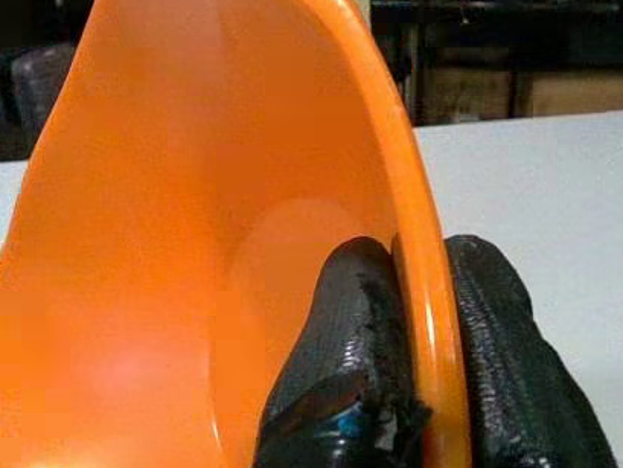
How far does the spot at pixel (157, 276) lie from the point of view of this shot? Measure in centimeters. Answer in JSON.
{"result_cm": 18.0}
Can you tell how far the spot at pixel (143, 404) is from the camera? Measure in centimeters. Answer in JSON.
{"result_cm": 18.2}
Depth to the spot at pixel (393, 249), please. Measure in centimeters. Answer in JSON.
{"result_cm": 7.6}
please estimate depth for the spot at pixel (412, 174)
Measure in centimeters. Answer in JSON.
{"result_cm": 7.1}
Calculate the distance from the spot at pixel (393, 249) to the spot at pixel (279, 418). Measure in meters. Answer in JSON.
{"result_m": 0.025}
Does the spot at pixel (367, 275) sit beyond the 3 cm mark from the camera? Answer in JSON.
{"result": true}
